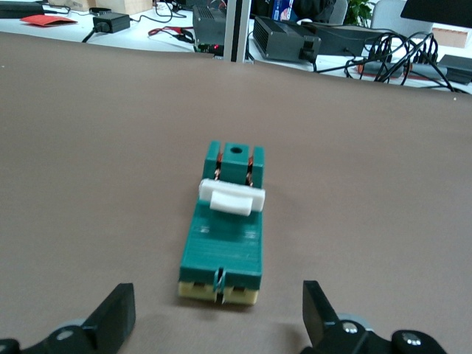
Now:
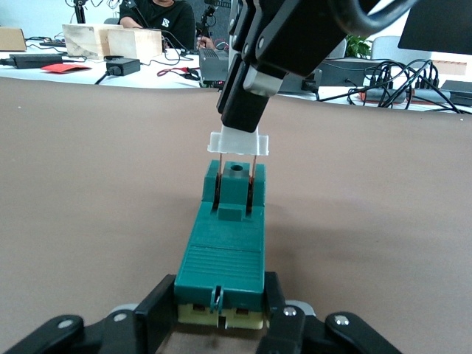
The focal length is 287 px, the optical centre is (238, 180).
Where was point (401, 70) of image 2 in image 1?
[401, 43]
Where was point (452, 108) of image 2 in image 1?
[447, 85]
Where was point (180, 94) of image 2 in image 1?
[174, 58]
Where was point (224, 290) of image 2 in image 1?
[226, 272]
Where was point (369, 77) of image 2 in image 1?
[368, 48]
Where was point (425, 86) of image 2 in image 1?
[423, 61]
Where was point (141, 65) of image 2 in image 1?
[131, 21]
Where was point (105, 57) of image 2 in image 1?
[91, 9]
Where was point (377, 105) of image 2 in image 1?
[373, 78]
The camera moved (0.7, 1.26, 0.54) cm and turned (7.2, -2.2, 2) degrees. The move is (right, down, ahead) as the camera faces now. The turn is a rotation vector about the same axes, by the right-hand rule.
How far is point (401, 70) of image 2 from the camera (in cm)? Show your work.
In image 1: (401, 43)
Lens distortion: small
Corrected for the turn = (401, 43) rotated by (-7.2, 2.2, -2) degrees = (403, 77)
Shift in y = 77 - 70 = 7 px, too small to triangulate
Depth ≈ 61.9 cm
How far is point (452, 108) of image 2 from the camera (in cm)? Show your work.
In image 1: (447, 85)
Lens distortion: small
Corrected for the turn = (447, 85) rotated by (-7.2, 2.2, -2) degrees = (454, 114)
Shift in y = 114 - 108 = 6 px, too small to triangulate
Depth ≈ 61.5 cm
